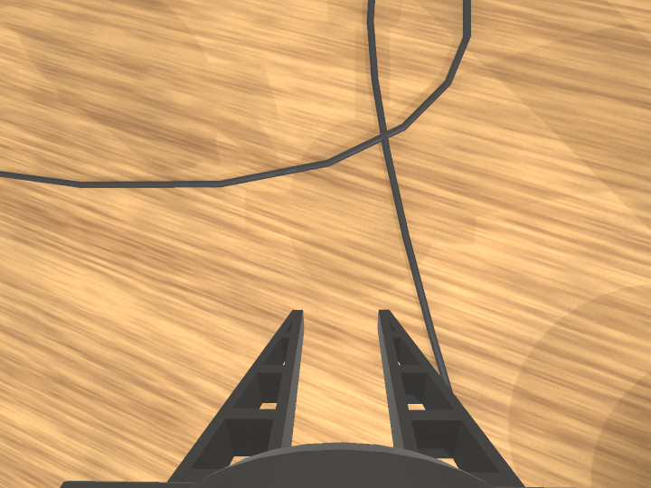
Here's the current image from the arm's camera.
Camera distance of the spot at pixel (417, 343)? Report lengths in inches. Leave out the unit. 6.6
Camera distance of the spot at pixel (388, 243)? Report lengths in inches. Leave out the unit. 6.7
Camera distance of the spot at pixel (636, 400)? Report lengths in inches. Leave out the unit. 6.0
